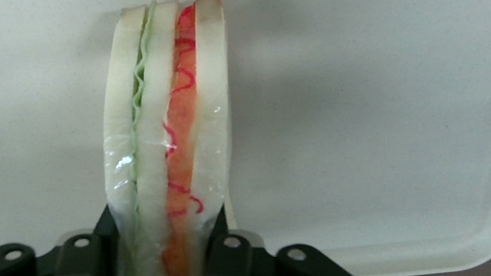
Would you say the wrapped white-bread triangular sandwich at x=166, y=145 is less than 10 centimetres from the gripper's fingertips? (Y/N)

Y

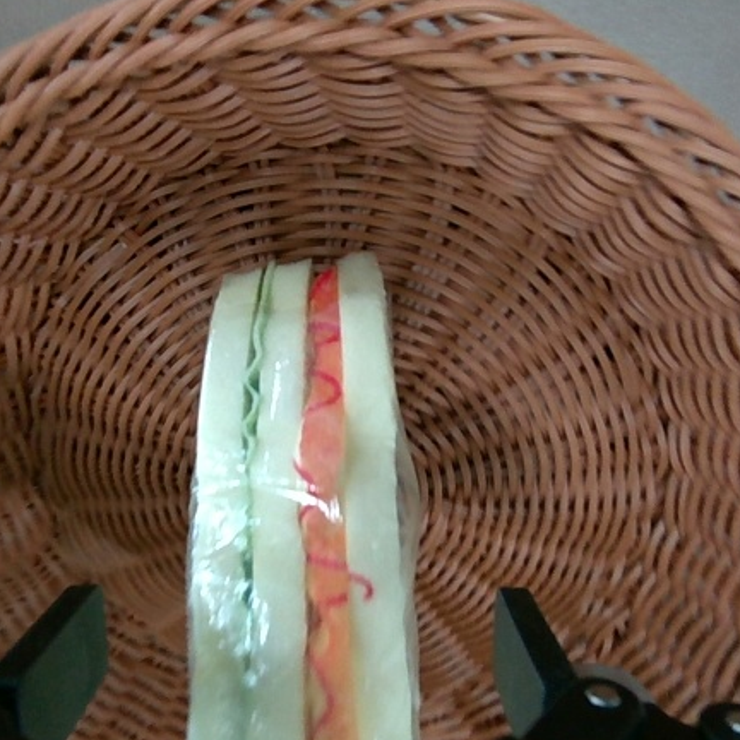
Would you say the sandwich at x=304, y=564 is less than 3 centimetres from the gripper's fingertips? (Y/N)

Y

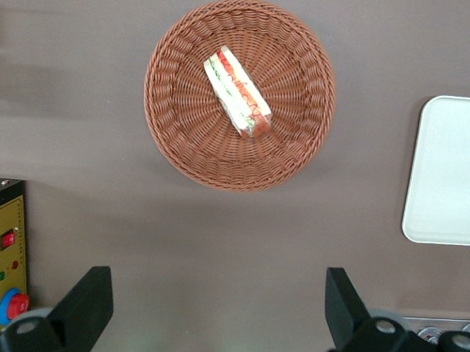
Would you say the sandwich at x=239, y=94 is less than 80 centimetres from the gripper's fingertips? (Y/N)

Y

